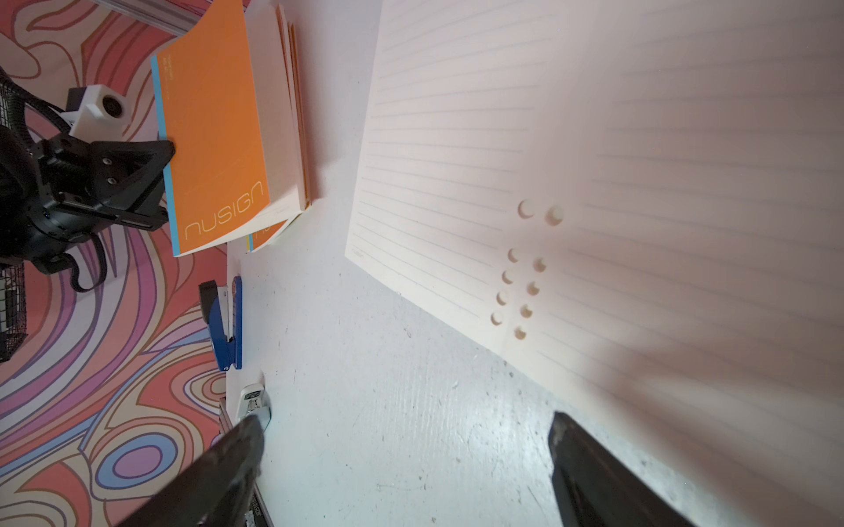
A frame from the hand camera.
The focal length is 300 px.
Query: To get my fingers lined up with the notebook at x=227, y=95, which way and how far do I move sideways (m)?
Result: left by 0.173 meters
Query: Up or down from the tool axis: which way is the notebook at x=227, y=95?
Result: up
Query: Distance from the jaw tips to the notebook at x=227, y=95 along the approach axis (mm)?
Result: 246 millimeters
